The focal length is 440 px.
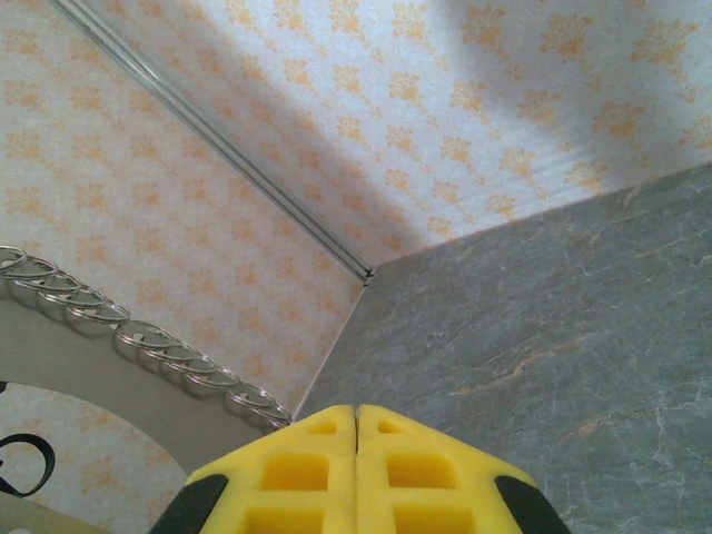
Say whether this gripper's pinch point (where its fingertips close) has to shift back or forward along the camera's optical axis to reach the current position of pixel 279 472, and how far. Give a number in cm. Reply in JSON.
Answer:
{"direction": "back", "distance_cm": 2.2}

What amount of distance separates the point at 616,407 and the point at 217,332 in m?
0.690

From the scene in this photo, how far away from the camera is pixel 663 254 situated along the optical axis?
0.470 metres

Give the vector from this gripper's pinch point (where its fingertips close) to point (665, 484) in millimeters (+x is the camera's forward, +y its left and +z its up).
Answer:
(239, -235, -136)

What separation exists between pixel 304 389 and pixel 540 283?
565mm

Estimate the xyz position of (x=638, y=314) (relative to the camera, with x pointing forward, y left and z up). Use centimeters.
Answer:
(44.5, -28.6, -5.3)

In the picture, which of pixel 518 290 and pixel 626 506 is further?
pixel 518 290

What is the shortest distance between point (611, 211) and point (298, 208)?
628mm

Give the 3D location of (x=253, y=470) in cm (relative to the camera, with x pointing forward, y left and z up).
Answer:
(6.6, 1.6, -3.1)

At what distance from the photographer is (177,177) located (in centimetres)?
86.3

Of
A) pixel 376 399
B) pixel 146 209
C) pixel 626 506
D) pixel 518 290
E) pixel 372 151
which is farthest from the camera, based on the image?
pixel 146 209

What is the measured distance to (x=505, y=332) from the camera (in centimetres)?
56.6

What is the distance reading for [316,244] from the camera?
1021 mm

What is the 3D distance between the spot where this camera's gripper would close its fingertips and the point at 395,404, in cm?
56.6

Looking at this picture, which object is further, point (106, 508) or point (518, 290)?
point (106, 508)

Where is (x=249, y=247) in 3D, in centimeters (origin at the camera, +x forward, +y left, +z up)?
(92.4, 23.5, 3.4)

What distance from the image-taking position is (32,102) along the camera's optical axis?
743 millimetres

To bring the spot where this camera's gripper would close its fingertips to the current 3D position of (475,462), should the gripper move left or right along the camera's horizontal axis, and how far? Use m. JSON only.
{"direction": "right", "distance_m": 0.018}

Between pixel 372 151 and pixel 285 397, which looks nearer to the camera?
pixel 372 151

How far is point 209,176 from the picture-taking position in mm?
901

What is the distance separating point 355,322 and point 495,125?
46.9 cm

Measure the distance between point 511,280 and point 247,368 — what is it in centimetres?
54.3

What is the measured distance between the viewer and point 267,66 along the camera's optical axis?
0.718m

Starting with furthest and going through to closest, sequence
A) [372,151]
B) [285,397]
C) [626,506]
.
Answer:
[285,397] > [372,151] > [626,506]

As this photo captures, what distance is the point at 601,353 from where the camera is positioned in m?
0.446

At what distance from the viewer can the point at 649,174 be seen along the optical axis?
55.7 cm

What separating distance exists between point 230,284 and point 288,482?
0.853m
